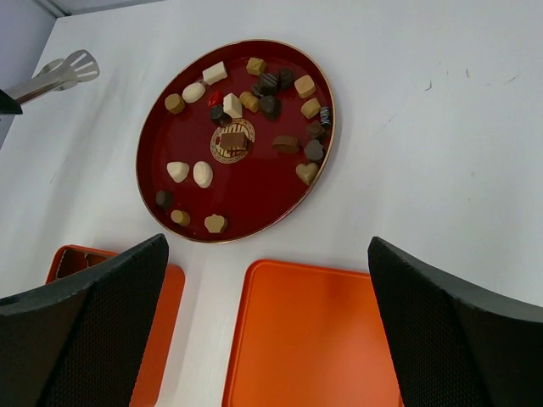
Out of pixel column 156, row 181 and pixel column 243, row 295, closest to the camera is pixel column 243, row 295.
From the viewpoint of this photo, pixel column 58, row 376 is 7 cm away.
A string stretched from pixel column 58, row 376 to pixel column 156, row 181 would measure 45 cm.
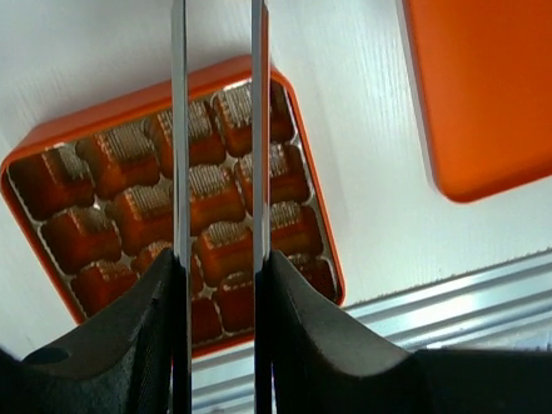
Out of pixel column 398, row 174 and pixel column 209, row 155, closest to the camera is pixel column 209, row 155.
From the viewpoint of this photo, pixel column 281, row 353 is 10 cm away.
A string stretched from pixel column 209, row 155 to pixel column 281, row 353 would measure 22 cm.
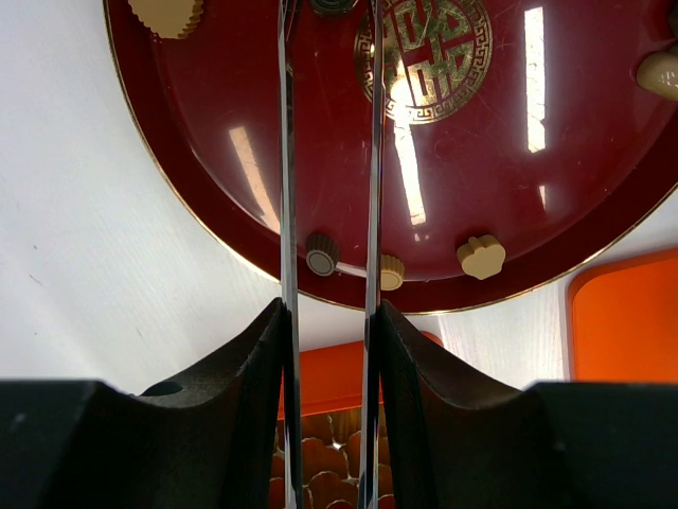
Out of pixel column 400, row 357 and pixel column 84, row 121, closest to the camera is pixel column 400, row 357.
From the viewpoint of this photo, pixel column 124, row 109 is 24 cm away.
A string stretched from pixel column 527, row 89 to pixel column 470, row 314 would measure 15 cm.
